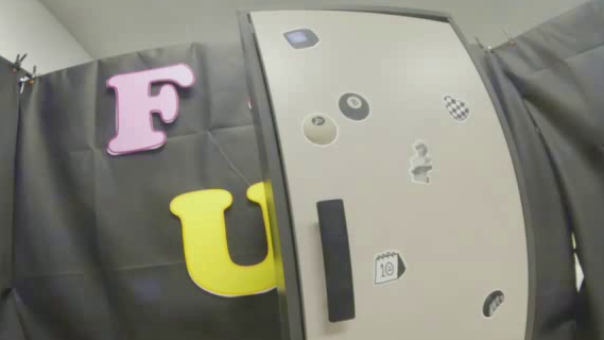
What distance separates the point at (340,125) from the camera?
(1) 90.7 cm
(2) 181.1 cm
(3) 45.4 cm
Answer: (3) 45.4 cm
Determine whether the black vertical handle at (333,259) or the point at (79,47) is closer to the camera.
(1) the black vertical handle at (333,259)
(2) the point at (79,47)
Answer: (1) the black vertical handle at (333,259)
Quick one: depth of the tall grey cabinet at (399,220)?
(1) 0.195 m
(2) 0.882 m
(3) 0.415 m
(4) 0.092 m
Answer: (3) 0.415 m
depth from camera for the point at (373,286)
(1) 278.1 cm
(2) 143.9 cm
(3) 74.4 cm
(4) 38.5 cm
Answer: (4) 38.5 cm
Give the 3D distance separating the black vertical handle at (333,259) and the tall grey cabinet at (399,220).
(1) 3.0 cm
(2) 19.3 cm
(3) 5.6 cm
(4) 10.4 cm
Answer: (4) 10.4 cm
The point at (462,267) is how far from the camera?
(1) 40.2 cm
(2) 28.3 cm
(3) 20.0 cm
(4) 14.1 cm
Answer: (1) 40.2 cm
